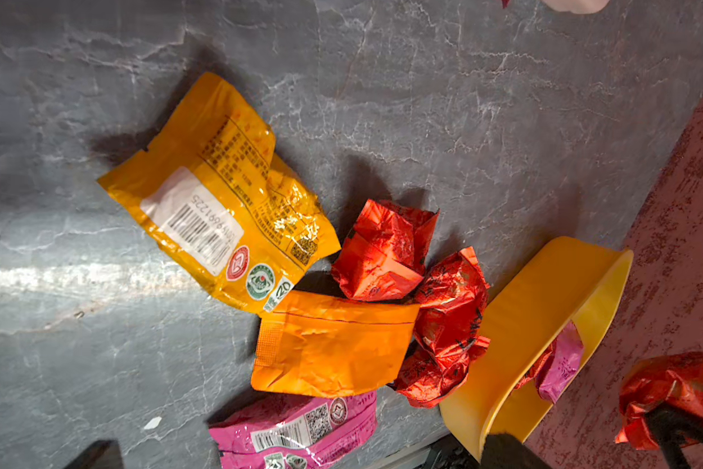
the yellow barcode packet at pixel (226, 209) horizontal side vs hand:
left
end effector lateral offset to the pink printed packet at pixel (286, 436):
left 0.9 cm
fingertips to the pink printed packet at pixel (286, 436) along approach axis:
8.4 cm
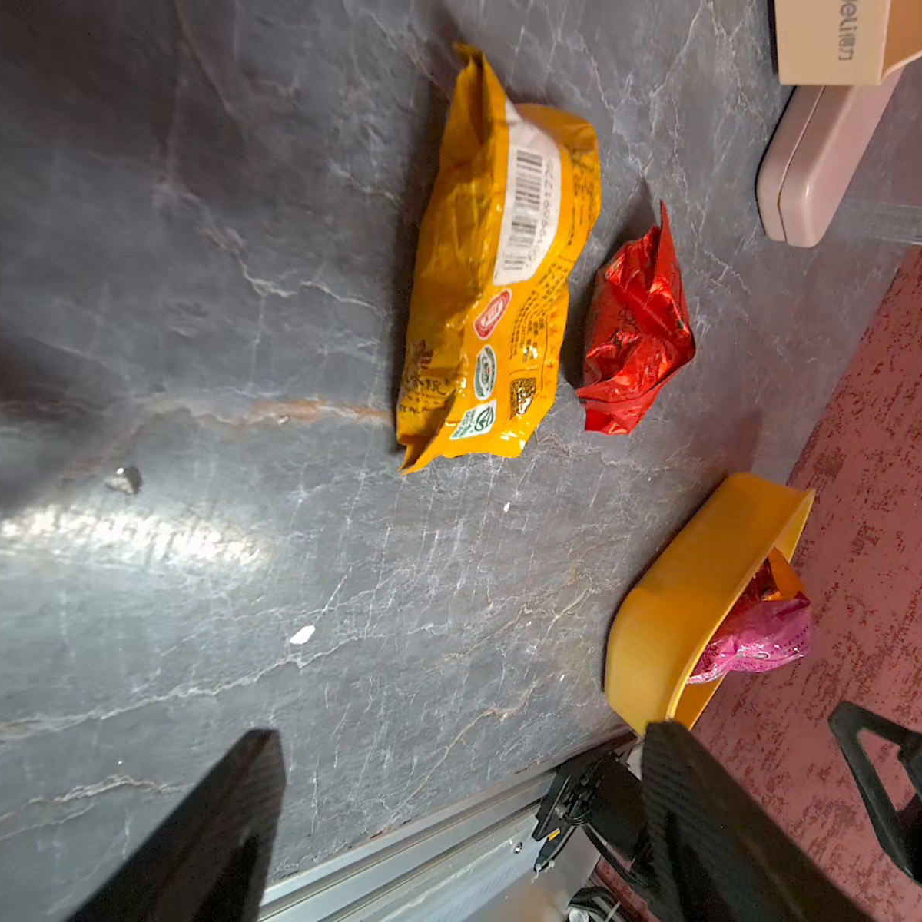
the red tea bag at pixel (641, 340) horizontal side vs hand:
right
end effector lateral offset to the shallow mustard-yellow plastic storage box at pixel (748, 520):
right 23.1 cm
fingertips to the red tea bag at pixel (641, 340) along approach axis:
13.4 cm
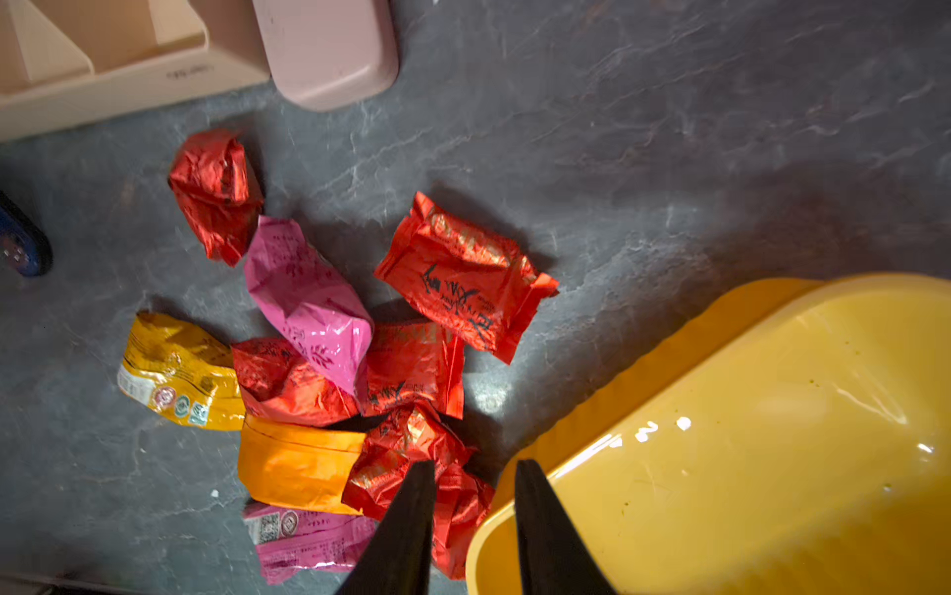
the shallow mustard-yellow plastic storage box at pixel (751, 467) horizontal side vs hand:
right
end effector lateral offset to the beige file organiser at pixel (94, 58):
left 21.6 cm
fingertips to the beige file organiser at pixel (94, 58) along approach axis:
16.0 cm
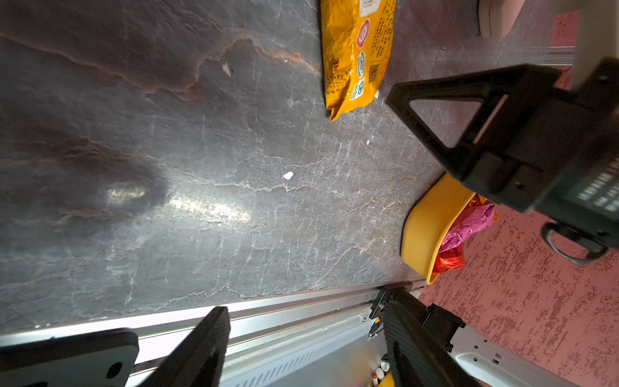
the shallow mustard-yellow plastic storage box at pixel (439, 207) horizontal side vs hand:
right
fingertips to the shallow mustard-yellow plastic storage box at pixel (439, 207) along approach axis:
24.6 cm
